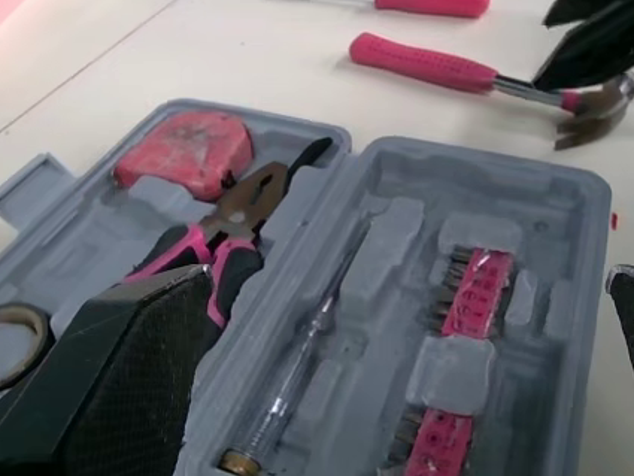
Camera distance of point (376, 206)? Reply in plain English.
Point (376, 206) sits 11.0 in from the camera.
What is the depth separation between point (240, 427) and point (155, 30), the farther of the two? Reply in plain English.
The distance from the camera to point (155, 30) exceeds that to point (240, 427) by 10.0 in.
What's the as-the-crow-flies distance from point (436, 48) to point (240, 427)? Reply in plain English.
Going straight from point (436, 48) to point (240, 427) covers 11.7 in.
